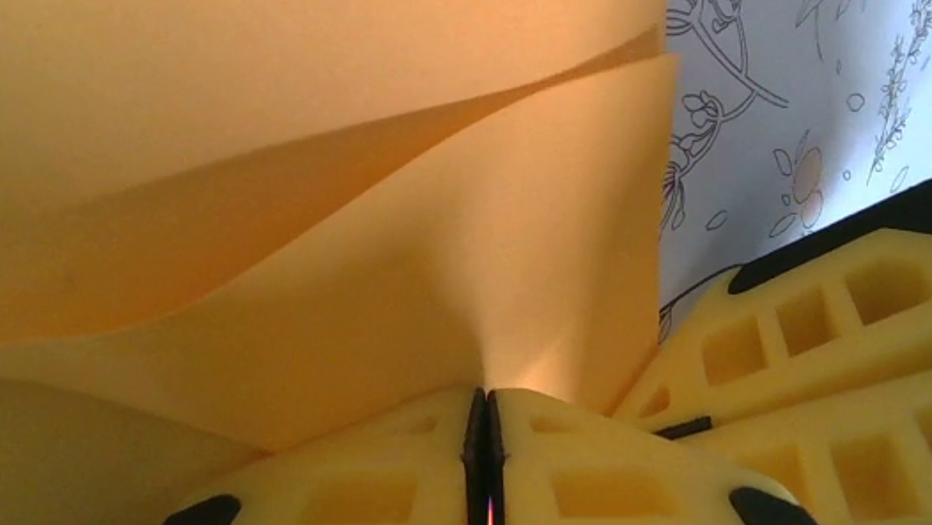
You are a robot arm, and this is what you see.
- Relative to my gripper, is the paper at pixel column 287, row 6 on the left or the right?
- Left.
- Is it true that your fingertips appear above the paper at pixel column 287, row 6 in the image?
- No.
